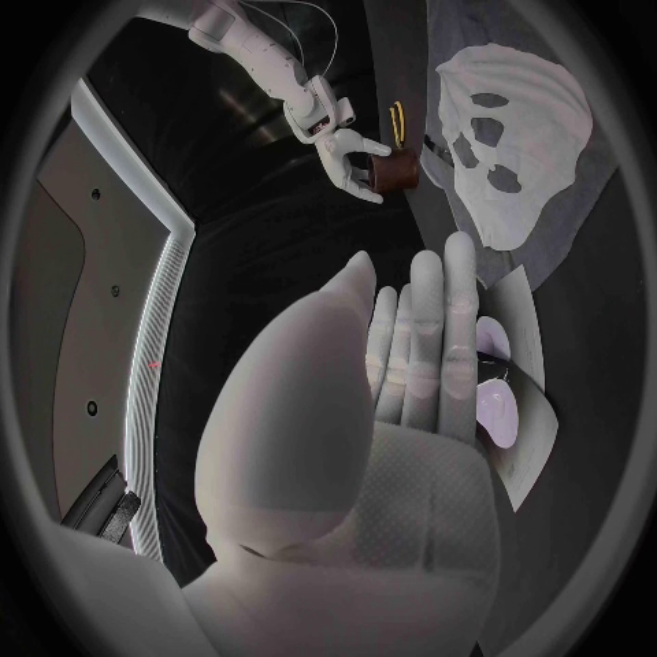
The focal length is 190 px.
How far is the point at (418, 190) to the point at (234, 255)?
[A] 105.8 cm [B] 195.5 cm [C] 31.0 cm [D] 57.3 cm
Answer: A
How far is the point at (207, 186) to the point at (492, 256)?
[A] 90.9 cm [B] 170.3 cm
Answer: B
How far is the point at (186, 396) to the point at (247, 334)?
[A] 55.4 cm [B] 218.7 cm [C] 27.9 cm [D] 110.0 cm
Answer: A
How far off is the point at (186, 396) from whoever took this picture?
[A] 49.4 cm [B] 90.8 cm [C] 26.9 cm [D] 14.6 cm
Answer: B
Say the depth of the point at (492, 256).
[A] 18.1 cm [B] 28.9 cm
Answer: A
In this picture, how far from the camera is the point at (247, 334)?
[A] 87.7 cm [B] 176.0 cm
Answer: A
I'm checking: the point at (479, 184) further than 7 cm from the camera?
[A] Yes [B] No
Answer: A
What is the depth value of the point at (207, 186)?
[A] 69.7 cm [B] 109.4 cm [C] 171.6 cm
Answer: B
